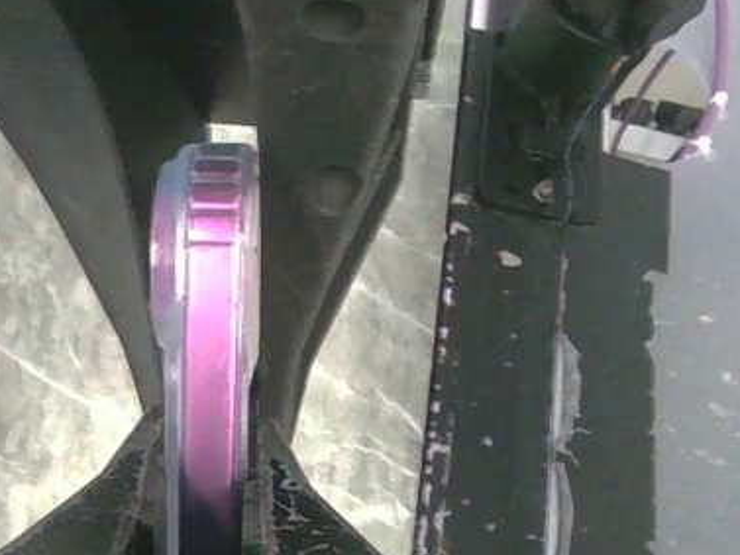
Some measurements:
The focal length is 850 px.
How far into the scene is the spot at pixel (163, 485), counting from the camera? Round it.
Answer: Maybe 10 cm.
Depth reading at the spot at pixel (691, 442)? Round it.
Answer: The camera is 45 cm from the spot at pixel (691, 442).
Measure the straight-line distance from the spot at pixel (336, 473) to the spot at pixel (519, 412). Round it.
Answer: That's roughly 10 cm.
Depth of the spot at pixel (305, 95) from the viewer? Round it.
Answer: Somewhere near 11 cm.
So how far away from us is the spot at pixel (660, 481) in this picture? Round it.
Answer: Looks like 43 cm.
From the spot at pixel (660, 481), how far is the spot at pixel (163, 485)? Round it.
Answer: They're about 38 cm apart.
